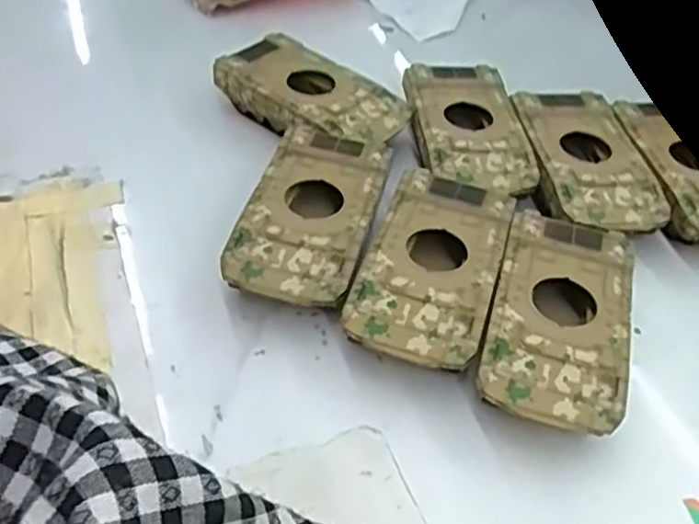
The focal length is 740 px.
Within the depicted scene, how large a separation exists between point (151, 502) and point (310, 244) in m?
0.163

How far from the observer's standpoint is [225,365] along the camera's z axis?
0.271 m

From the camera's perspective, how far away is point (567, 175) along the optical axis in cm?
33.3

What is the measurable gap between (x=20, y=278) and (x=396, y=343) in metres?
0.150

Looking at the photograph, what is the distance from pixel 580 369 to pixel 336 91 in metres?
0.184

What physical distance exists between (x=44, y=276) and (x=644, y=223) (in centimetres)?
25.1

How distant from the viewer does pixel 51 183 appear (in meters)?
0.332

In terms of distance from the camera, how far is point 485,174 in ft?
1.094

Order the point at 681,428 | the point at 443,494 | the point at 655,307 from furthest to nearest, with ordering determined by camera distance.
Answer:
the point at 655,307 > the point at 681,428 > the point at 443,494

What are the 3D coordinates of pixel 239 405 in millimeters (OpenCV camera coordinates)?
(-39, 51, 261)

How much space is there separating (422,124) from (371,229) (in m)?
0.080

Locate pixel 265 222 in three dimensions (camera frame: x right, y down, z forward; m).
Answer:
(-0.033, -0.016, 0.294)

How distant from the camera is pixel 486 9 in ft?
1.614

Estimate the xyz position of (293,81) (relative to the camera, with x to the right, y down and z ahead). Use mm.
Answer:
(-28, -91, 374)

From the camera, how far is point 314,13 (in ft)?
1.620

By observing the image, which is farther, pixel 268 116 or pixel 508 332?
pixel 268 116

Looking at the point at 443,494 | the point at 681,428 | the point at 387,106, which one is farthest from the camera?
the point at 387,106

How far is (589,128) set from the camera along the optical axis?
1.190ft

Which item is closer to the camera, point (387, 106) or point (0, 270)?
point (0, 270)

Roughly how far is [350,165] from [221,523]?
203 millimetres

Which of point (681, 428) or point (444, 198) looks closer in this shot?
point (681, 428)

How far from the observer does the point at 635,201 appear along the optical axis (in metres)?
0.327

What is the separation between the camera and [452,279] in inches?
11.06
